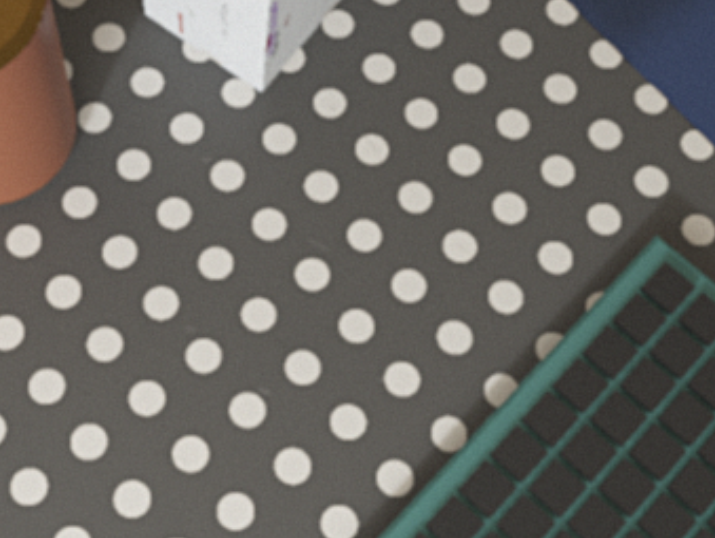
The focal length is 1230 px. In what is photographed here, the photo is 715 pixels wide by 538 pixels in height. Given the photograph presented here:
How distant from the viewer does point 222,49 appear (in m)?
0.532

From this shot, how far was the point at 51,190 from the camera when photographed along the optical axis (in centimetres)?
51.6

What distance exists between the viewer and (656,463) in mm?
486

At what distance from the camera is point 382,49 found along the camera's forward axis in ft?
1.828

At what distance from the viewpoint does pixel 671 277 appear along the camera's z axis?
20.25 inches
